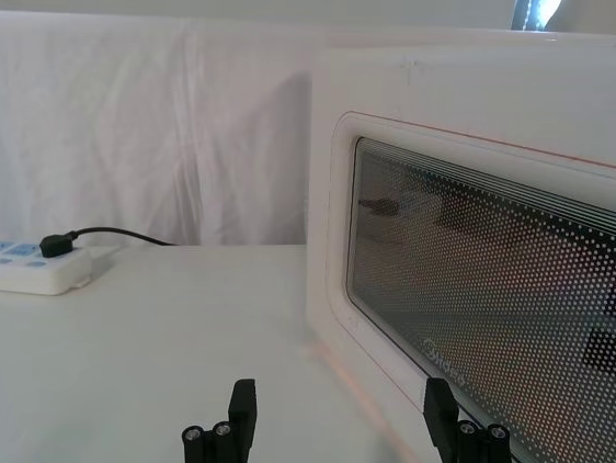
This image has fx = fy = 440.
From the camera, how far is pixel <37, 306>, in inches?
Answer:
The depth is 17.9 in.
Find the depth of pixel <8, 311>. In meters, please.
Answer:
About 0.445 m.
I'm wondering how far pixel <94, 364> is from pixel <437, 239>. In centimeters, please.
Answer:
Looks like 30.4 cm.
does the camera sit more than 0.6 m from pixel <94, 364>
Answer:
No
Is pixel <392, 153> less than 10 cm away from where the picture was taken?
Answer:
No
